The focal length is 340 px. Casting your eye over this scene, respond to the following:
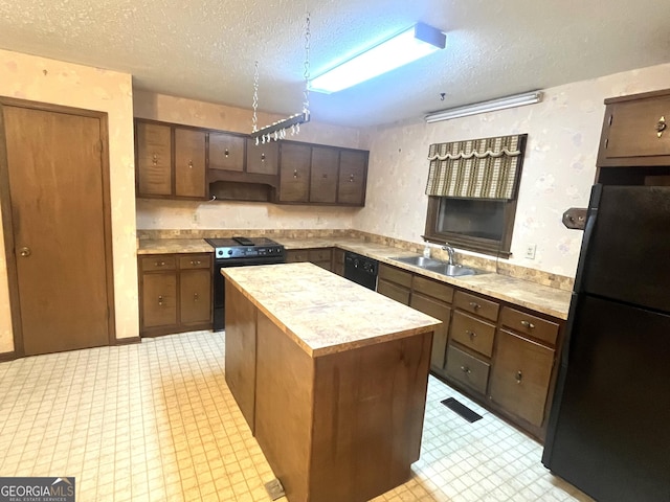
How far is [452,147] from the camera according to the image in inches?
135

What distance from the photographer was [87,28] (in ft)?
6.82

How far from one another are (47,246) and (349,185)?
3.24 metres

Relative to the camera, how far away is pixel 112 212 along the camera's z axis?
3.04 meters

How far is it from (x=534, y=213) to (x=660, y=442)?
172 cm

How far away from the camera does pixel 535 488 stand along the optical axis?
190cm

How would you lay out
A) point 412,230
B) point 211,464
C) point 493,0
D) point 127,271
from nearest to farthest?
point 493,0 < point 211,464 < point 127,271 < point 412,230

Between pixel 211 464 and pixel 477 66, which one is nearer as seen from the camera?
pixel 211 464

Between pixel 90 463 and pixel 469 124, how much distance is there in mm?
3802

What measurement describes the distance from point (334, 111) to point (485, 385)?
3051 mm

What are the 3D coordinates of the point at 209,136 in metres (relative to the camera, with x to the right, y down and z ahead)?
(-1.33, -1.21, 3.64)

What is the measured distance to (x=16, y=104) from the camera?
103 inches

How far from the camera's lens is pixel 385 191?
440 cm

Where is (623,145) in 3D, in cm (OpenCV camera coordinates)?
(150, -55, 179)

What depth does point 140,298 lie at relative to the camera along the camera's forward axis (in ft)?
10.9

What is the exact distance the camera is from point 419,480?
1.91 metres

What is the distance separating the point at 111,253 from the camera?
3.10 meters

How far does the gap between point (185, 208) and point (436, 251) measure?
2.83 metres

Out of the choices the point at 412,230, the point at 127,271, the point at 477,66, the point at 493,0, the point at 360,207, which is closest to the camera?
the point at 493,0

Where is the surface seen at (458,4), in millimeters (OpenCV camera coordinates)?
(577, -1157, 1613)

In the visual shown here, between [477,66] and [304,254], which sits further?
[304,254]

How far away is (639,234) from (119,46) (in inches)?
126
